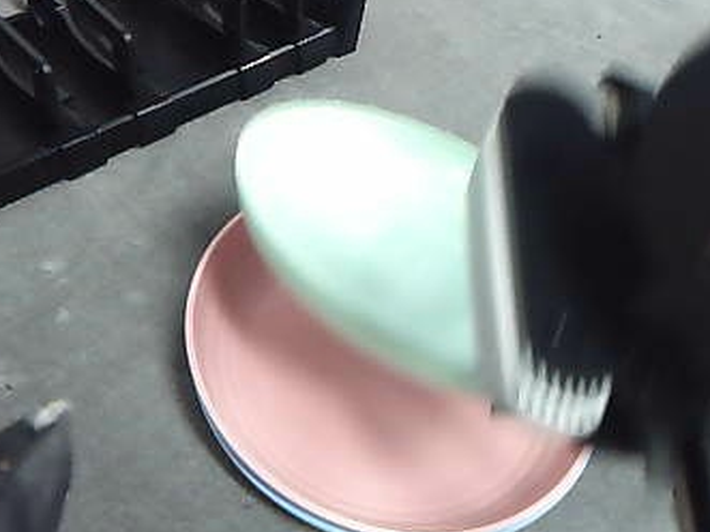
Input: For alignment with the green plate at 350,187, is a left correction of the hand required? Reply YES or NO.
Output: YES
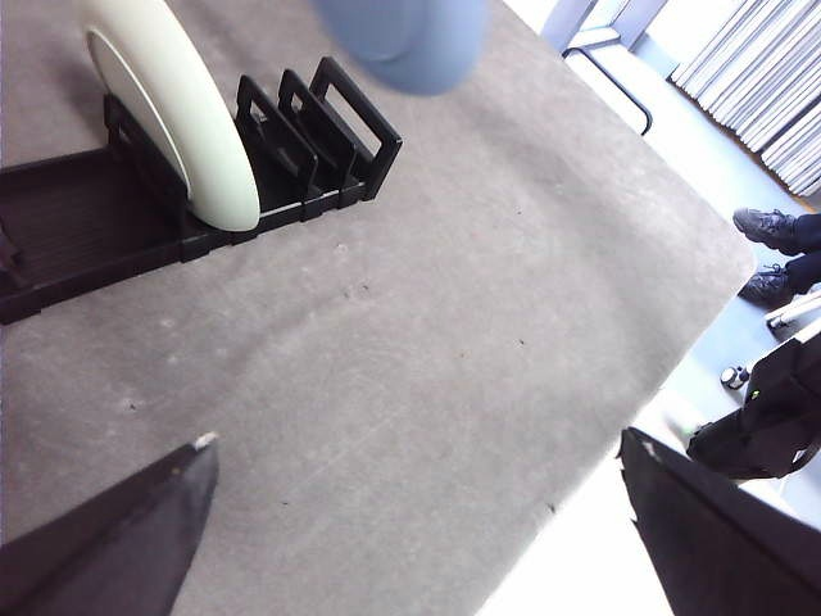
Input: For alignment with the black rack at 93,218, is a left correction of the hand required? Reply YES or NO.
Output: YES
